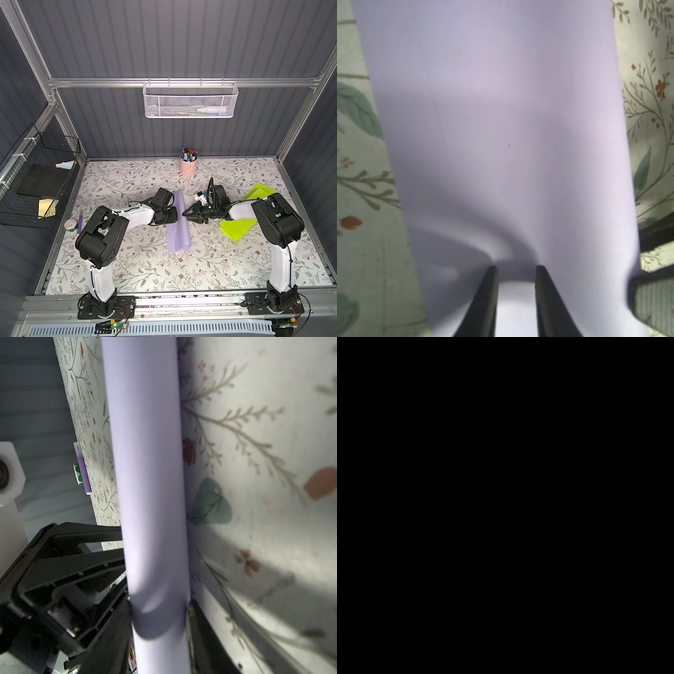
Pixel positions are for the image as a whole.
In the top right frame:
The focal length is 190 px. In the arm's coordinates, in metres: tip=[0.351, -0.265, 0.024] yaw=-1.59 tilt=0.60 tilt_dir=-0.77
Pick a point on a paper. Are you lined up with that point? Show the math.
Paper: pixel (508, 131)
Going straight down, the gripper lands at: (514, 274)
Gap right in the image ≈ -0.004 m
Gap up in the image ≈ 0.067 m
Image right, in the arm's axes = (cos(yaw), sin(yaw)) = (cos(-1.59), sin(-1.59)) = (-0.019, -1.000)
Image up, in the arm's axes = (-sin(yaw), cos(yaw)) = (1.000, -0.019)
Move = gap right × image right + gap up × image up = -0.004 × (-0.019, -1.000) + 0.067 × (1.000, -0.019) = (0.067, 0.003) m
New position = tip + move = (0.351, -0.265) + (0.067, 0.003) = (0.418, -0.262) m
Length of the move = √(0.067² + 0.003²) = 0.067 m
Lined up (within 0.02 m)? 0.067 ≥ 0.02, so no
